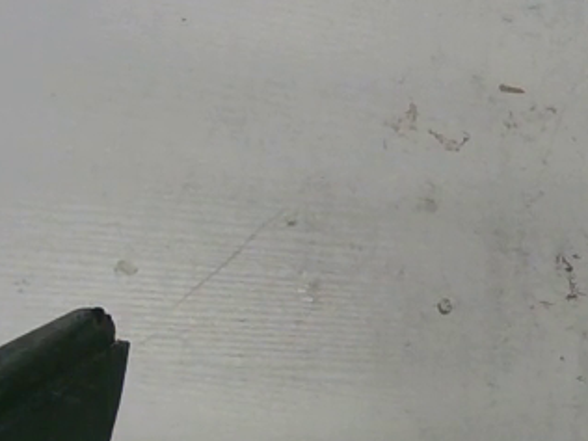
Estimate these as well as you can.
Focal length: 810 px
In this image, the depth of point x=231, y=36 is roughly 37 centimetres.
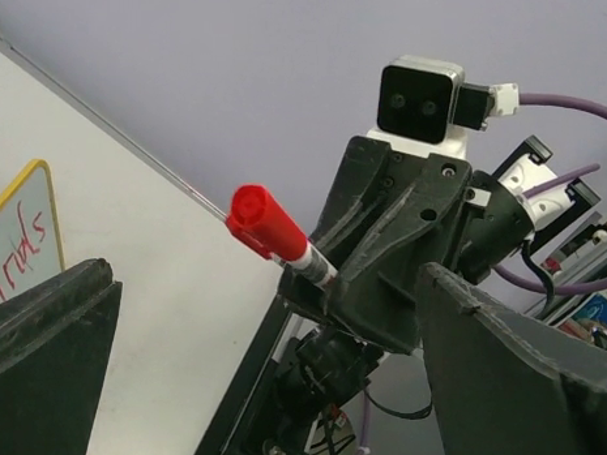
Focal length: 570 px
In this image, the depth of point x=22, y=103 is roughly 78 centimetres.
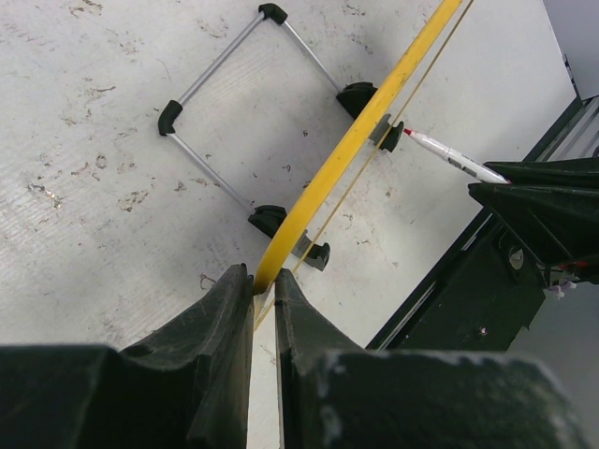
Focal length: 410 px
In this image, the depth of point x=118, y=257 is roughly 26 centimetres.
